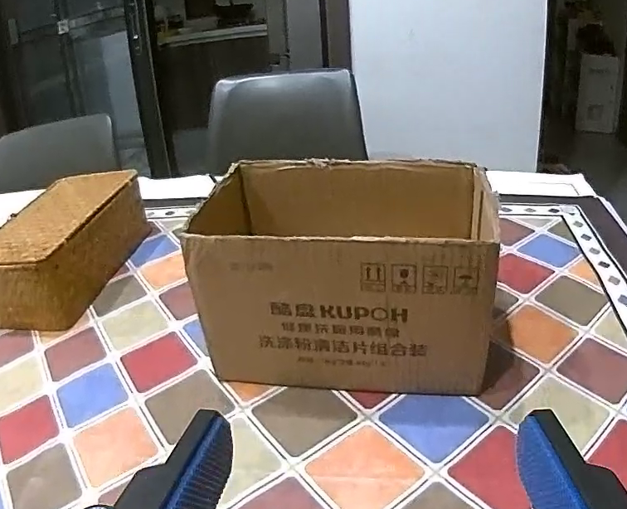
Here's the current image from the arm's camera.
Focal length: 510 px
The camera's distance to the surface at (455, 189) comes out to 0.46 m.
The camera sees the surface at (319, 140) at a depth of 1.24 m.
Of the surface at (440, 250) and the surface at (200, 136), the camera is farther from the surface at (200, 136).
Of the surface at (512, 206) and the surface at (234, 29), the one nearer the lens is the surface at (512, 206).
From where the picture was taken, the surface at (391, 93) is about 1.52 m away.
